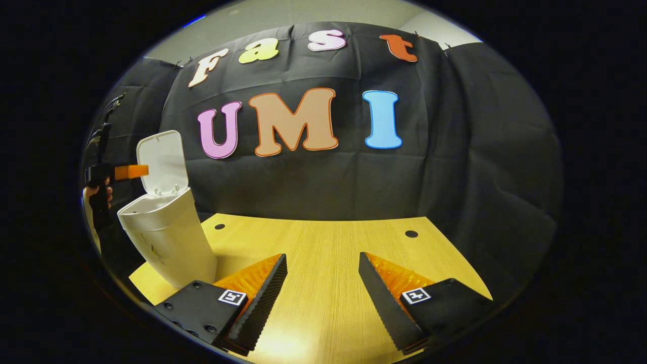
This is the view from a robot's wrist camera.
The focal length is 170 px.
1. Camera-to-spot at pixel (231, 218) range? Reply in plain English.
The range from the camera to the spot at pixel (231, 218) is 761 millimeters.
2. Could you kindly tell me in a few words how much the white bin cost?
Sorry, I can't tell from the photo.
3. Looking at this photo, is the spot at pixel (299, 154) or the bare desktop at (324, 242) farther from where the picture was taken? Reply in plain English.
Comparing the spot at pixel (299, 154) with the bare desktop at (324, 242), the object at greater depth is the spot at pixel (299, 154).
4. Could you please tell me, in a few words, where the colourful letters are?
On the black cloth backdrop.
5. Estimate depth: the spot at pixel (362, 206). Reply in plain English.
The spot at pixel (362, 206) appears at a camera distance of 729 millimeters.
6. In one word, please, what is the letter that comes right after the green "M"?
Brown (the "M" isn't green).
